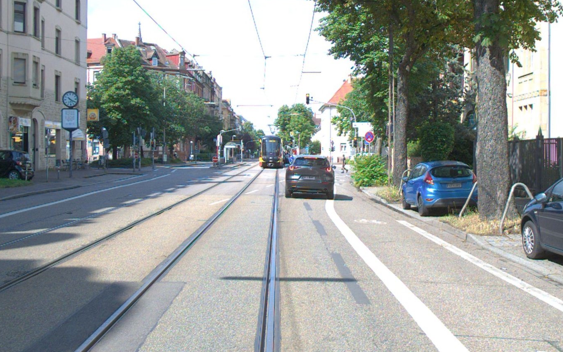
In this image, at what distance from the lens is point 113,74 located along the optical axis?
78608 millimetres

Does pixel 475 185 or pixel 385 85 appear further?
pixel 385 85

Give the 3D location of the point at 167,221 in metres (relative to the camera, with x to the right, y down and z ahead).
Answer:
(-2.62, 0.99, 15.43)

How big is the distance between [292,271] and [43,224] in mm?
8046

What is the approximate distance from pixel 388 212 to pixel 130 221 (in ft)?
25.2

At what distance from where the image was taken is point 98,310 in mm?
6568

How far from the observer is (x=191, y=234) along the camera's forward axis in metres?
12.9

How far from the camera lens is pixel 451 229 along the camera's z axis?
584 inches

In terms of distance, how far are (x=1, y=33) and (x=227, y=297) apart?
39.2 metres

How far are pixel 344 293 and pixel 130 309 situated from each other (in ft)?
7.64

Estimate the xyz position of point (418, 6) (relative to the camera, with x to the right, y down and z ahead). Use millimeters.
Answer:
(4897, -5752, 23574)

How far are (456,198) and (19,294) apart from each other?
1309 centimetres

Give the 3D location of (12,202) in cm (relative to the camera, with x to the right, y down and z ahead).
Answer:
(-903, 85, 2252)

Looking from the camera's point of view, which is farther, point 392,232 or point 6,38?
point 6,38

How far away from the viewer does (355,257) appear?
10.2m

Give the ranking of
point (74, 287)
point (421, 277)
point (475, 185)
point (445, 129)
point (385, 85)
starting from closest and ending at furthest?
point (74, 287), point (421, 277), point (475, 185), point (385, 85), point (445, 129)

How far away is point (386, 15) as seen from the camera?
26.4m

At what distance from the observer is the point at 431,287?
316 inches

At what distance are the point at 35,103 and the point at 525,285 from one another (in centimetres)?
4088

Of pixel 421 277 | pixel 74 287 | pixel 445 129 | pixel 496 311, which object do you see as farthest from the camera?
pixel 445 129

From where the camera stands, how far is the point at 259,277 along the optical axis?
837cm

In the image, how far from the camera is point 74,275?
8459 mm
